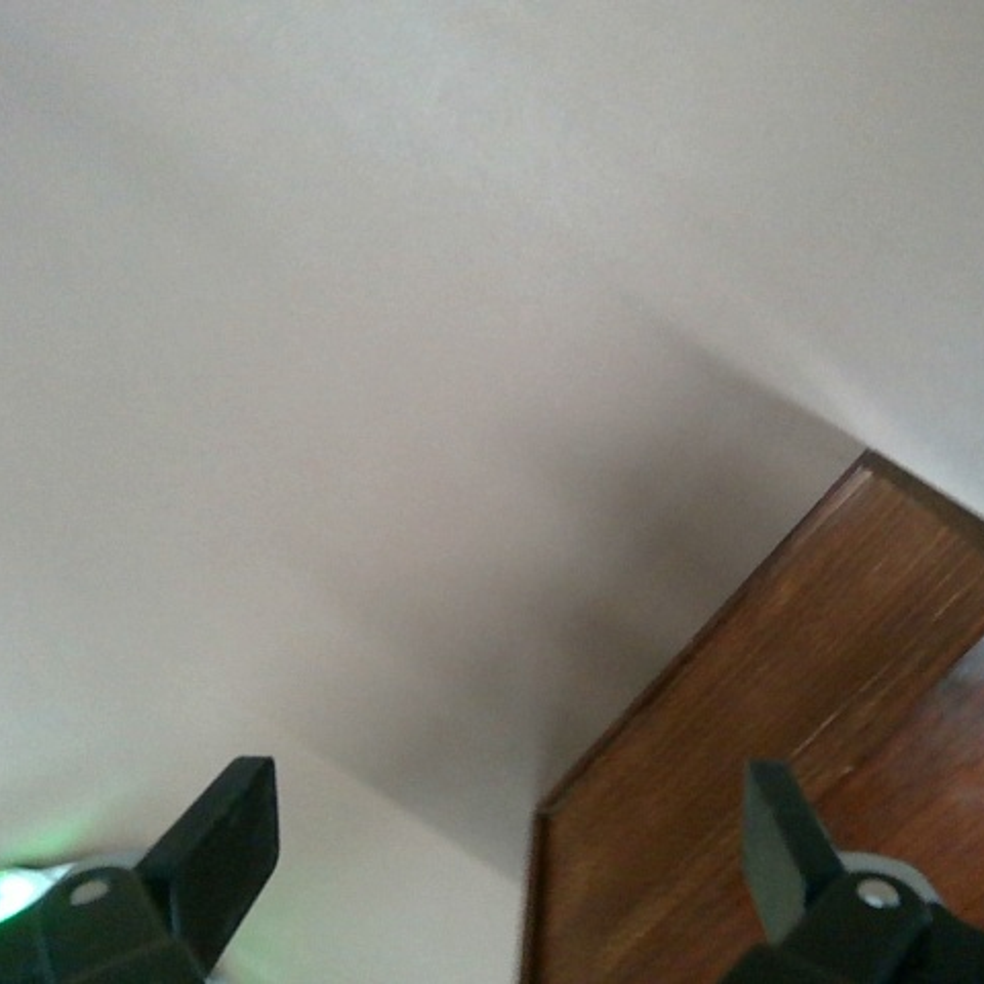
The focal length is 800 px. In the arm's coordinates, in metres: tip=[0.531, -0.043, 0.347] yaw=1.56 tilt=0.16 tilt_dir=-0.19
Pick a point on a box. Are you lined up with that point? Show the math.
Box: at (882, 698)
Spot straight below the gripper: (558, 464)
Offset right in the image ≈ 0.141 m
Offset up in the image ≈ -0.063 m
Image right, in the arm's axes = (cos(yaw), sin(yaw)) = (cos(1.56), sin(1.56)) = (0.011, 1.000)
Image up, in the arm's axes = (-sin(yaw), cos(yaw)) = (-1.000, 0.011)
Move = offset right × image right + offset up × image up = 0.141 × (0.011, 1.000) + (-0.063) × (-1.000, 0.011) = (0.065, 0.140) m
New position = tip + move = (0.531, -0.043) + (0.065, 0.140) = (0.596, 0.097) m
Length of the move = √(0.065² + 0.140²) = 0.154 m
Lined up (within 0.02 m)? 0.154 ≥ 0.02, so no
